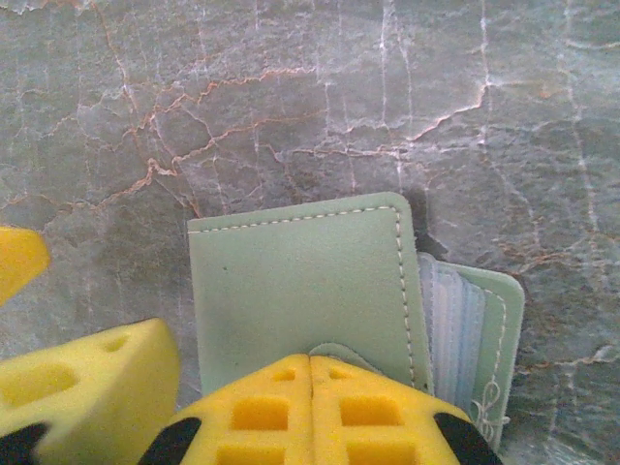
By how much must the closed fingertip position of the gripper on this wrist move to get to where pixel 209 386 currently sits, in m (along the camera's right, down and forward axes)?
(-0.029, 0.007, 0.008)

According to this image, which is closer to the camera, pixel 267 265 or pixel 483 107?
pixel 483 107

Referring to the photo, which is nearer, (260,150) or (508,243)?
(508,243)

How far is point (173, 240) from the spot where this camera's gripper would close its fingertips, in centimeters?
5.2

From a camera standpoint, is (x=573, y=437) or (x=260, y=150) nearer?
(x=573, y=437)

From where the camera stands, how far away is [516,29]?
6.0 cm

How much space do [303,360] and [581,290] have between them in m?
0.056

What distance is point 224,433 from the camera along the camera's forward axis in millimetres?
60

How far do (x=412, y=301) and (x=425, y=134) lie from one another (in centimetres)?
3.2

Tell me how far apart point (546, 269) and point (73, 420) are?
0.081 metres

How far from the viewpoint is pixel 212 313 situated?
9.7 centimetres

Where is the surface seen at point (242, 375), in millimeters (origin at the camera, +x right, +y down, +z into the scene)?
(-18, 37, 96)

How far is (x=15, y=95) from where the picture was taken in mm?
129

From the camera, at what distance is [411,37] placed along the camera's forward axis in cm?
6.8

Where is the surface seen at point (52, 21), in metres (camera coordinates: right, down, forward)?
(-0.079, -0.063, 0.113)

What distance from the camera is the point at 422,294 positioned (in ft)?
0.243

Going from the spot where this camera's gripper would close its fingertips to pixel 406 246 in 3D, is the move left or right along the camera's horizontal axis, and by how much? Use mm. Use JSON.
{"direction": "right", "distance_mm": 17}

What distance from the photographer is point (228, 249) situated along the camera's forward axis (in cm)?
9.2

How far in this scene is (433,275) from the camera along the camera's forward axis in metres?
0.073

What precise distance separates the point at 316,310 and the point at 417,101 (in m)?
0.047

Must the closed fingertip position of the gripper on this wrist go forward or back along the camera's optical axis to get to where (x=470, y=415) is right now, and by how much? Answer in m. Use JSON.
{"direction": "back", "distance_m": 0.019}

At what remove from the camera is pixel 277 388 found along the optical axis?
0.241ft

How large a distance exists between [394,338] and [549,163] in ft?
0.139

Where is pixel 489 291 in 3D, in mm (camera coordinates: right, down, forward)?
(32, 11, 69)

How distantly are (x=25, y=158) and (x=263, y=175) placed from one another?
0.102 meters
